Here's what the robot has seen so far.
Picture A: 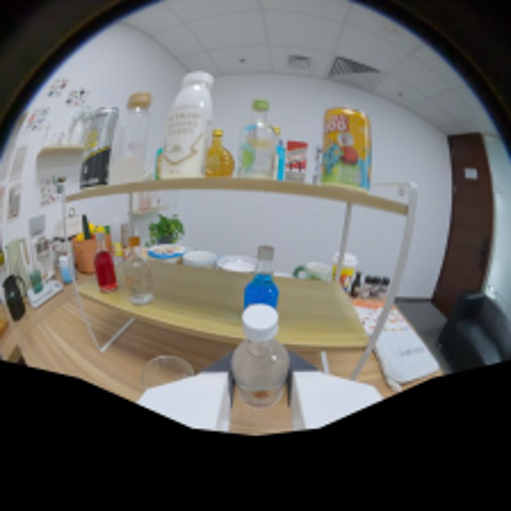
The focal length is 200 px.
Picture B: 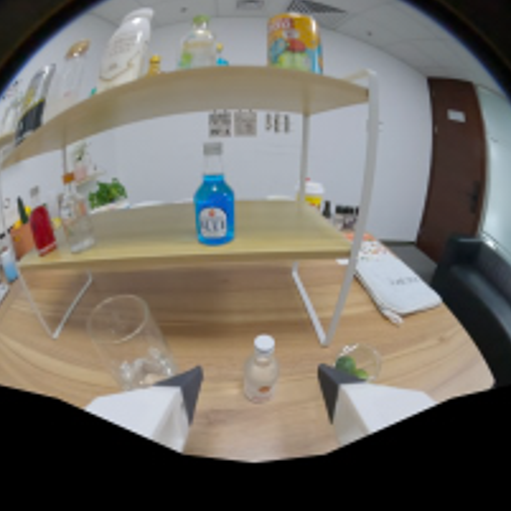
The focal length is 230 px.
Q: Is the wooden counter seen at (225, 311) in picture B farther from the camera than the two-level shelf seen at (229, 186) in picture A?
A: yes
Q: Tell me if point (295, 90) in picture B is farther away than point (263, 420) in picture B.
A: no
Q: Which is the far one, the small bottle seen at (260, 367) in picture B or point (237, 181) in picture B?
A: point (237, 181) in picture B
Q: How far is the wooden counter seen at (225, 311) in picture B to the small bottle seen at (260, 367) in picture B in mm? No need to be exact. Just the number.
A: 183
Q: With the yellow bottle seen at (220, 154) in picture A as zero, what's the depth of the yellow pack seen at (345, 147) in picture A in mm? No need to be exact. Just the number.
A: -123
